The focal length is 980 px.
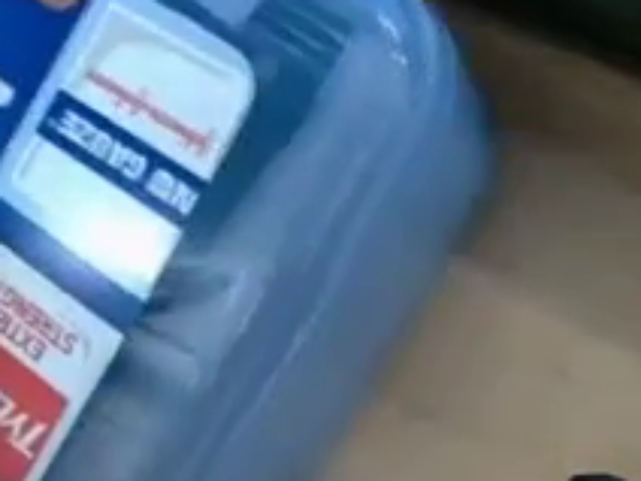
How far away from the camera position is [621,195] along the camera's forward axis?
12.0 cm

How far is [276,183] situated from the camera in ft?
0.338

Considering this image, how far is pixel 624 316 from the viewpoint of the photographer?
11.8cm

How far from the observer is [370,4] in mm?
103

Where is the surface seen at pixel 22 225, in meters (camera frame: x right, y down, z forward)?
(-0.034, -0.002, 0.110)

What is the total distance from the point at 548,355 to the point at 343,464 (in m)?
0.029

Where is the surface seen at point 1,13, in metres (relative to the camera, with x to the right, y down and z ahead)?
(-0.038, -0.027, 0.116)

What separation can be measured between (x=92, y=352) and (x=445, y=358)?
0.145ft

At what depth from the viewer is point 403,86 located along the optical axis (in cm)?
10.1

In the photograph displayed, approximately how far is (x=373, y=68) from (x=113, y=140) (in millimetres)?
29

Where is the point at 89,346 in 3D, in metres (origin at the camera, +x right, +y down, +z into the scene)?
(-0.025, 0.012, 0.105)

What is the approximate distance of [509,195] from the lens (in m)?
0.124

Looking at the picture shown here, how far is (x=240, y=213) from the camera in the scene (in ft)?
0.340

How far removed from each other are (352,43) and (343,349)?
3.4 cm

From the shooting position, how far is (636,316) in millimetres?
117

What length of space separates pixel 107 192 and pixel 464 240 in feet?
0.147

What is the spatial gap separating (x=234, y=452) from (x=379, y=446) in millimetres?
24

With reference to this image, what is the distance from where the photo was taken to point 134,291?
4.12 inches
